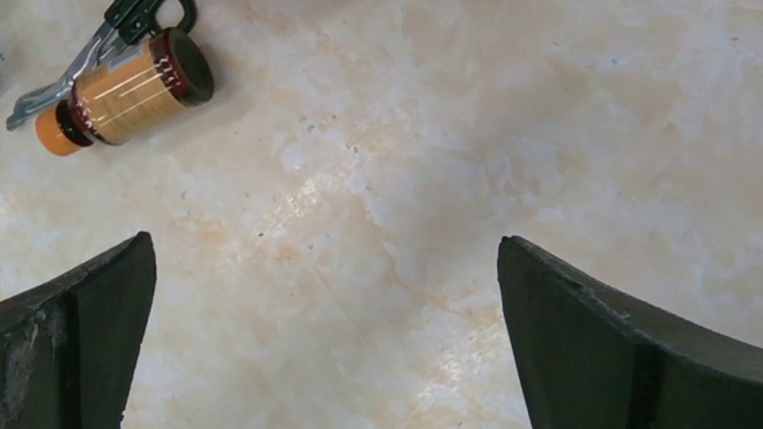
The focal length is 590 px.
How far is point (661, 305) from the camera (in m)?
0.294
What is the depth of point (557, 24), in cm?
29.8
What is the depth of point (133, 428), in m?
0.366
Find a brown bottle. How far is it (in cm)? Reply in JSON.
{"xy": [151, 80], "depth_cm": 30.3}
